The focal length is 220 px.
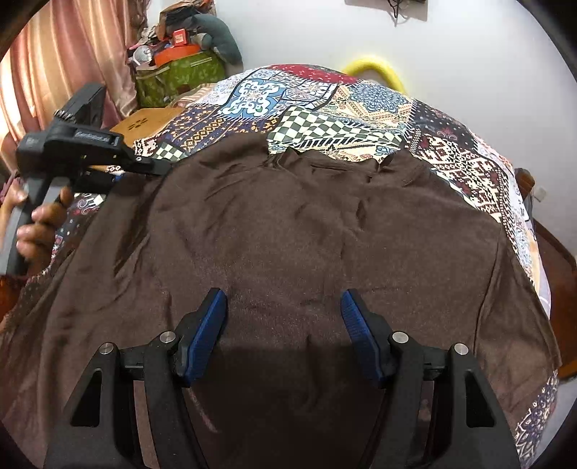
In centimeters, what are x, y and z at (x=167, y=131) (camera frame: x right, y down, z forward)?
(-23.3, -22.0, 37.2)

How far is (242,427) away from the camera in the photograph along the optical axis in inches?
2.97

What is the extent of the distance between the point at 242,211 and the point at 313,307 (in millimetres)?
90

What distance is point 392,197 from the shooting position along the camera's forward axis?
0.492 ft

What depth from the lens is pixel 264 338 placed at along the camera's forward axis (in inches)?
3.81

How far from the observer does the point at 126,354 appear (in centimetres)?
6.1

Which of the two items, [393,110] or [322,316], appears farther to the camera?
[393,110]

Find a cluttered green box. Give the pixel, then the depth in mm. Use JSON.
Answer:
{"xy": [180, 76], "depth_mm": 973}

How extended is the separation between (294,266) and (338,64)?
1.301 metres

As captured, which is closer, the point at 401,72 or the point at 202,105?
the point at 202,105

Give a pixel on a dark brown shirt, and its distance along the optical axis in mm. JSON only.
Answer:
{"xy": [289, 231], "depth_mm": 143}

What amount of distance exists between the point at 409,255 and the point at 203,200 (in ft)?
0.523

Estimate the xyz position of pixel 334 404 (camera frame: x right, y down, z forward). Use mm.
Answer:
(23, 72, 75)

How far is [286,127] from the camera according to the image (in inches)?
12.80

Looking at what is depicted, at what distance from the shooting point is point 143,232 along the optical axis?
0.157m

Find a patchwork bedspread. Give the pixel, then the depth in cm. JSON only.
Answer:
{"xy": [325, 108], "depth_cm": 37.2}

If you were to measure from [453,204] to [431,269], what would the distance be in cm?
6.5

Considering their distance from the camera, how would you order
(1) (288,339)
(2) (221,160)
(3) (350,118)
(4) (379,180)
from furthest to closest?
(3) (350,118)
(2) (221,160)
(4) (379,180)
(1) (288,339)

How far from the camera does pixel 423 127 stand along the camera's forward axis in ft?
1.062

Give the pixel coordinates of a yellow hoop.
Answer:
(377, 66)

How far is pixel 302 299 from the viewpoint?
0.109m
